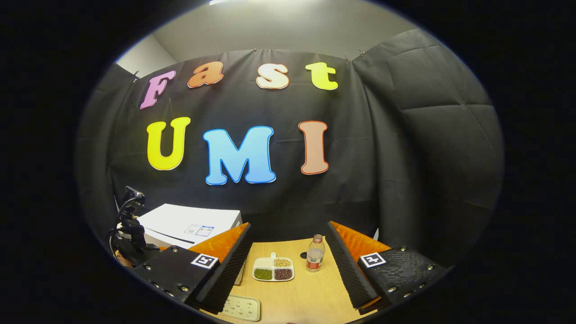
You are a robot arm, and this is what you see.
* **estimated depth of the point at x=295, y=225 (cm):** 70.8
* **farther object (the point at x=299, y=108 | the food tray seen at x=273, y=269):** point at x=299, y=108
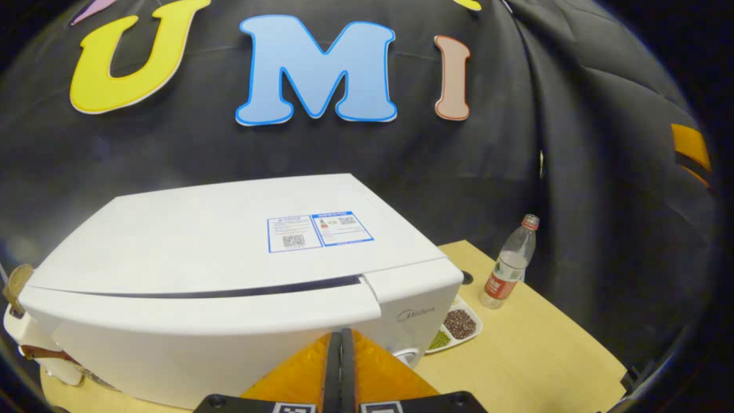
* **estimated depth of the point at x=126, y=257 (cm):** 14.6
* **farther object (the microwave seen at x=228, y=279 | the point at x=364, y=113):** point at x=364, y=113
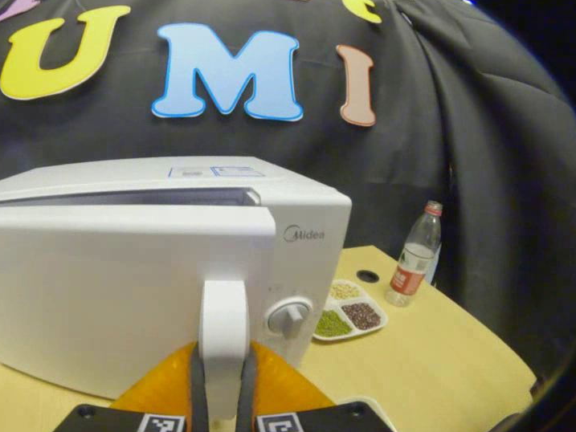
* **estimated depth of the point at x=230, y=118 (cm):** 57.6
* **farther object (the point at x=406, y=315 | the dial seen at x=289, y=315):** point at x=406, y=315
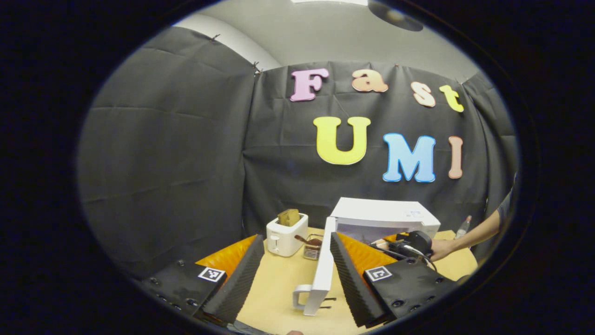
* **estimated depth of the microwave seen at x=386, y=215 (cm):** 46.6
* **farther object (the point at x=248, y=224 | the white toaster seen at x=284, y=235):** point at x=248, y=224
